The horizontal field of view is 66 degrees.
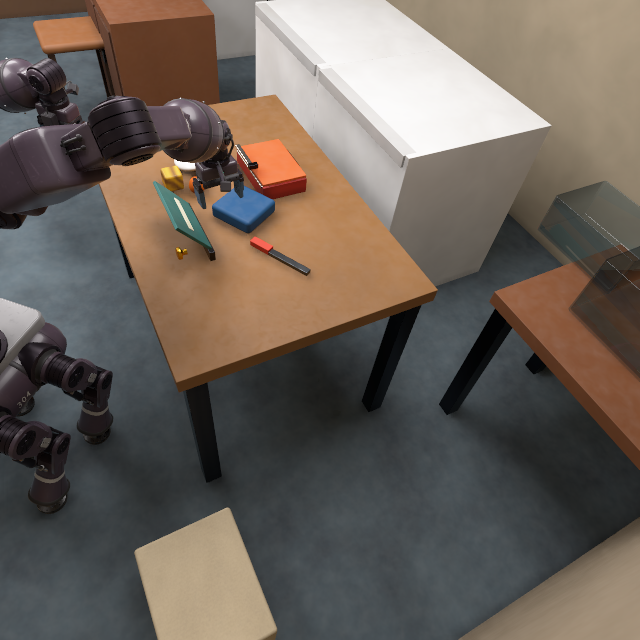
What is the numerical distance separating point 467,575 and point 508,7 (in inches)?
105.59

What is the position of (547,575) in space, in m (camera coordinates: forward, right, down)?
(1.742, 0.800, 0.898)

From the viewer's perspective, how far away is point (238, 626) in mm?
1372

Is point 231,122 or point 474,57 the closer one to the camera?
point 231,122

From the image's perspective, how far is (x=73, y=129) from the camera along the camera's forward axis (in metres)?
0.885

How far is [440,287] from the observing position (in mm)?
2560

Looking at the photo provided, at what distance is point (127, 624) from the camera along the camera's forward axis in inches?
60.38

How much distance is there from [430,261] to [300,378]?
2.731 ft

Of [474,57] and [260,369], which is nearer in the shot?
[260,369]

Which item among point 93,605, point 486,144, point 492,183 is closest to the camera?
point 93,605

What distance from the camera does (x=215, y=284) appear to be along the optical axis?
142.1 cm

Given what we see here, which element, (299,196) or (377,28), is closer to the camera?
(299,196)

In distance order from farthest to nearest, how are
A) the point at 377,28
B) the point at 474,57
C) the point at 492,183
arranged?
1. the point at 474,57
2. the point at 377,28
3. the point at 492,183

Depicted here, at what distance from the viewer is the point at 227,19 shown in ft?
11.977

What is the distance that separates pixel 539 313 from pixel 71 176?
1.314 metres

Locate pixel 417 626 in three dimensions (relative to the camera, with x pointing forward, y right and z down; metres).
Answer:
(1.607, 0.316, 0.993)

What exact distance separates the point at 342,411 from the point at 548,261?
1.546 m

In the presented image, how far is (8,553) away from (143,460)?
1.606 ft

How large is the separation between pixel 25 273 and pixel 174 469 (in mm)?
1260

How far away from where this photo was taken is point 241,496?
180.7cm

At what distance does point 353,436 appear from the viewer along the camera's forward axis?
1.997 metres

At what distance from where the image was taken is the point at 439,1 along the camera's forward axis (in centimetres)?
296.8

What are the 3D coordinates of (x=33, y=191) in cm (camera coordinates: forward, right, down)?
(84.9, -49.1, -22.0)
